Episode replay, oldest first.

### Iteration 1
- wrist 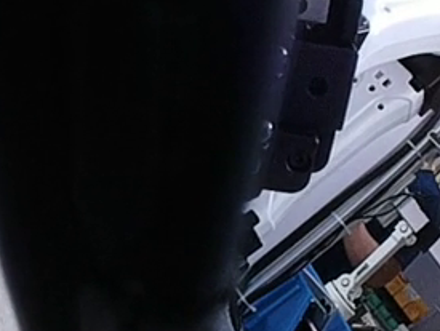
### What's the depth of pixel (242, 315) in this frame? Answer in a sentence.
From the lens, pixel (242, 315) is about 80.7 centimeters away.

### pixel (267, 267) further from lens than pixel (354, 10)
yes


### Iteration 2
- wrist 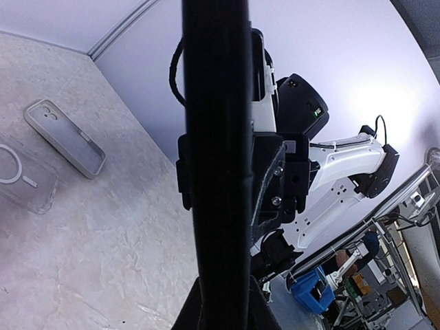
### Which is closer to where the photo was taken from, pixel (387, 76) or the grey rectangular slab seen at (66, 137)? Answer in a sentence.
Comparing pixel (387, 76) with the grey rectangular slab seen at (66, 137), the nearer to the camera is the grey rectangular slab seen at (66, 137).

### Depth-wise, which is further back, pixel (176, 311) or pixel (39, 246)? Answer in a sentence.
In this photo, of pixel (176, 311) and pixel (39, 246), the more distant one is pixel (176, 311).

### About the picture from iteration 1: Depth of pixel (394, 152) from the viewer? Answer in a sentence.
The distance between the lens and pixel (394, 152) is 78.3 centimeters.

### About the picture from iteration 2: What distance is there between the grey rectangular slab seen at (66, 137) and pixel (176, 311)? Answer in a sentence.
The real-world distance between the grey rectangular slab seen at (66, 137) and pixel (176, 311) is approximately 30.8 centimeters.

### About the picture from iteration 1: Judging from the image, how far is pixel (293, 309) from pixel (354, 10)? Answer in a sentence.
The Euclidean distance from pixel (293, 309) to pixel (354, 10) measures 66.6 centimeters.

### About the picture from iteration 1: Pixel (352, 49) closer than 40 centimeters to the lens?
yes

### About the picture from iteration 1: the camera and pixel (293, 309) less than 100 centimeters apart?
yes

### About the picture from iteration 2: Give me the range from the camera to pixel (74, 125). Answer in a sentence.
The camera sees pixel (74, 125) at a depth of 35.3 centimeters.

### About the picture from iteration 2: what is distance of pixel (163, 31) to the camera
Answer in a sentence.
The camera is separated from pixel (163, 31) by 65.3 centimeters.

